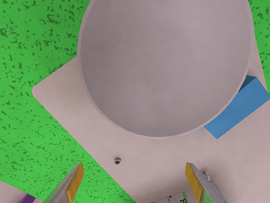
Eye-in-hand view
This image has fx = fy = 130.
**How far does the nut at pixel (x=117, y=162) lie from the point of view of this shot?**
The depth is 0.20 meters.

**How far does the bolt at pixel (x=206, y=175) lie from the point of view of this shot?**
The depth is 0.21 meters.

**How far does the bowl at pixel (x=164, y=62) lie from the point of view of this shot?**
The depth is 0.15 meters.

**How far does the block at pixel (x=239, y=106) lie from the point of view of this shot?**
The depth is 0.15 meters.

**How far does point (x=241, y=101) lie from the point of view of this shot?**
The depth is 0.15 meters.

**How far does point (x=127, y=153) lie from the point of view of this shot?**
The depth is 0.20 meters.

